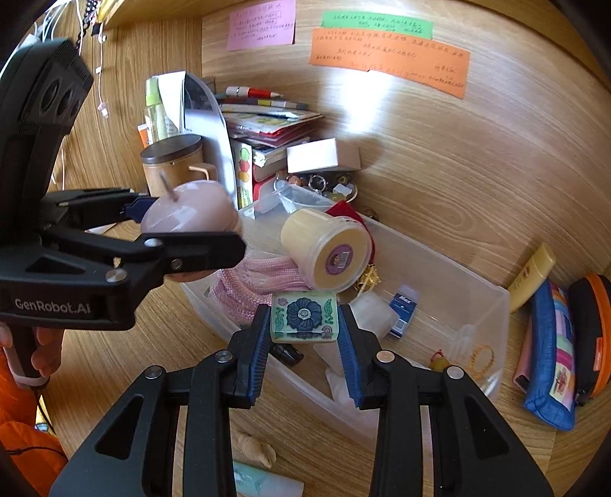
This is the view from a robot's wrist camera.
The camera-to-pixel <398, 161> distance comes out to 27.1 centimetres.
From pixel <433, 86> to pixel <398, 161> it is 11.3 centimetres.
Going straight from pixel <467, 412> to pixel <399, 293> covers 19.5 centimetres.
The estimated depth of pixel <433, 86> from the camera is 18.7 centimetres.
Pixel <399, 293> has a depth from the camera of 23.6 centimetres.
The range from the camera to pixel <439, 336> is 20.4 centimetres.
